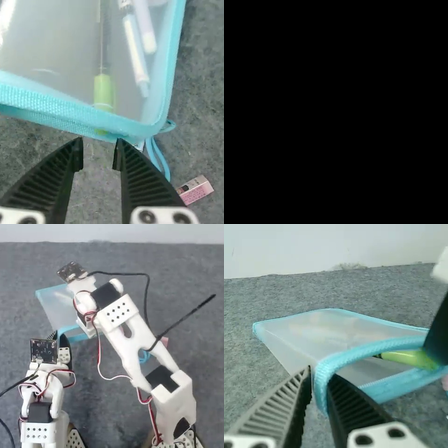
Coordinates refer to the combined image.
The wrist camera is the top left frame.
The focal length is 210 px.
Compute the depth of the pink eraser at (193, 188) in camera coordinates. In cm, please.
Answer:
The picture puts the pink eraser at (193, 188) at a depth of 24.1 centimeters.
Compute the depth of point (43, 171) in camera coordinates. In cm, please.
Answer:
The picture puts point (43, 171) at a depth of 9.6 centimeters.
Compute the depth of point (56, 196) in camera coordinates. In cm, please.
Answer:
The picture puts point (56, 196) at a depth of 8.4 centimeters.
Compute the depth of point (206, 68) in camera coordinates. In cm, please.
Answer:
The picture puts point (206, 68) at a depth of 22.3 centimeters.
Compute the depth of point (190, 120) in camera coordinates. In cm, please.
Answer:
The picture puts point (190, 120) at a depth of 23.5 centimeters.
Compute the depth of point (89, 157) in camera coordinates. In cm, please.
Answer:
The picture puts point (89, 157) at a depth of 23.9 centimeters.
Out of point (70, 127) and point (59, 129), which is closer in?
Answer:
Looking at point (70, 127) and point (59, 129), what sits nearer the lens is point (70, 127).
